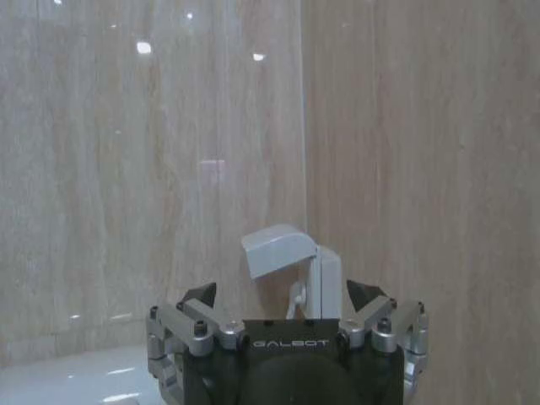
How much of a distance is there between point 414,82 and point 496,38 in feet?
0.244

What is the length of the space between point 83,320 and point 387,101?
1.582ft

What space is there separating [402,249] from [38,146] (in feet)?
1.651

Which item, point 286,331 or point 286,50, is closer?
point 286,331

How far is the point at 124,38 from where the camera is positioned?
0.432 m

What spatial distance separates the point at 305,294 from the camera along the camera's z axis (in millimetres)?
438

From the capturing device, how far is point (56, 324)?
41.0 cm

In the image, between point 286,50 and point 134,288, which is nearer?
point 134,288

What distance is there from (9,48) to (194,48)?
26.4 cm

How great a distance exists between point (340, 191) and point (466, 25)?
227 mm

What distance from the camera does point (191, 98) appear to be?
448mm

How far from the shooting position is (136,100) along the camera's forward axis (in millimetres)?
430

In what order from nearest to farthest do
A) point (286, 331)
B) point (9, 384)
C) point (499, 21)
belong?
point (286, 331) < point (499, 21) < point (9, 384)

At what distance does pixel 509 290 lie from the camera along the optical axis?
177 millimetres

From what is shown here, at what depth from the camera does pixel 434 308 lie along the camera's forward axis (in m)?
0.239

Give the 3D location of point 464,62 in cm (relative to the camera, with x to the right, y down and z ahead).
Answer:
(14.1, -8.3, 20.0)

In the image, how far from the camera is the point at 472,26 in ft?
0.632

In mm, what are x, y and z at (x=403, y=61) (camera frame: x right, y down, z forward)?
(126, -109, 264)

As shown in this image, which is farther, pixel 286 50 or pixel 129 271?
pixel 286 50

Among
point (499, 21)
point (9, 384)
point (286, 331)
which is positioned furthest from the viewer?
point (9, 384)

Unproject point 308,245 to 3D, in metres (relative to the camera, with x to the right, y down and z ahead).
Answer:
(0.051, 0.039, 0.406)

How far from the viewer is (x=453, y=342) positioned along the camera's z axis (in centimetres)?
22.1

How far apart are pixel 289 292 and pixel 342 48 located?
0.959ft
